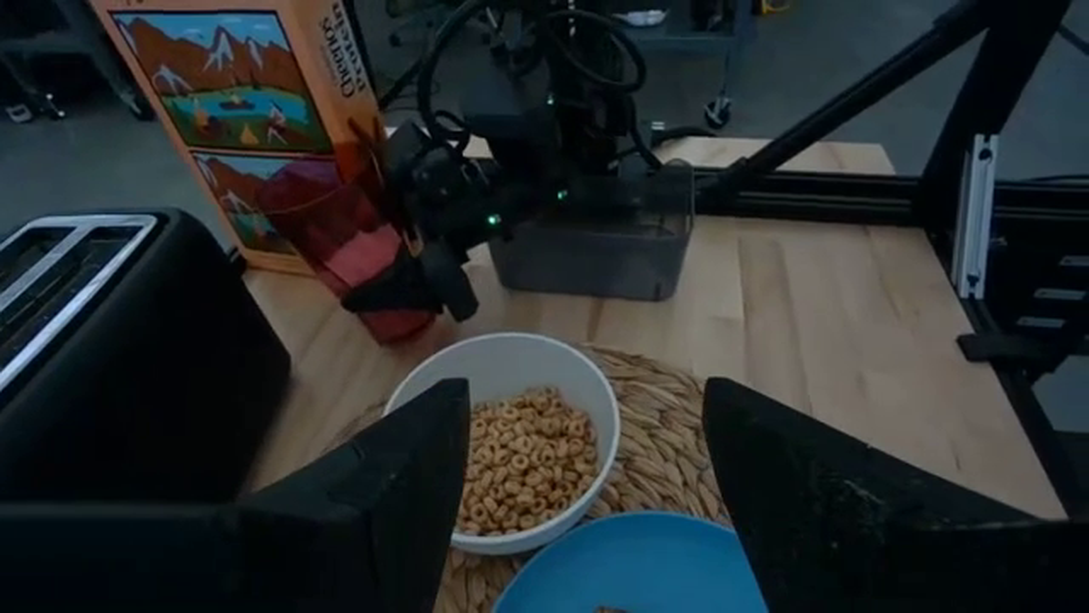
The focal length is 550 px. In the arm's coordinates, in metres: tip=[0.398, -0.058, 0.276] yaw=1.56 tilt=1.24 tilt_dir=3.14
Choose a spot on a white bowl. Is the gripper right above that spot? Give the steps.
White bowl: pixel (507, 363)
Spot straight below the gripper: below the image
Offset right in the image ≈ -0.046 m
Offset up in the image ≈ 0.221 m
Image right, in the arm's axes = (cos(yaw), sin(yaw)) = (cos(1.56), sin(1.56)) = (0.011, 1.000)
Image up, in the arm's axes = (-sin(yaw), cos(yaw)) = (-1.000, 0.011)
Move = offset right · image right + offset up · image up = -0.046 · (0.011, 1.000) + 0.221 · (-1.000, 0.011) = (-0.222, -0.044) m
Target = tip + move = (0.398, -0.058) + (-0.222, -0.044) = (0.176, -0.102) m
Length of the move = √((-0.222)² + (-0.044)²) = 0.226 m
Lined up (within 0.02 m)? 0.226 ≥ 0.02, so no
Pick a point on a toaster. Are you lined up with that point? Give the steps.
Toaster: pixel (145, 360)
Spot straight below the gripper: below the image
Offset right in the image ≈ -0.251 m
Offset up in the image ≈ 0.157 m
Image right, in the arm's axes = (cos(yaw), sin(yaw)) = (cos(1.56), sin(1.56)) = (0.011, 1.000)
Image up, in the arm's axes = (-sin(yaw), cos(yaw)) = (-1.000, 0.011)
Move = offset right · image right + offset up · image up = -0.251 · (0.011, 1.000) + 0.157 · (-1.000, 0.011) = (-0.160, -0.249) m
Target = tip + move = (0.398, -0.058) + (-0.160, -0.249) = (0.238, -0.307) m
Length of the move = √((-0.160)² + (-0.249)²) = 0.296 m
Lined up (within 0.02 m)? 0.296 ≥ 0.02, so no
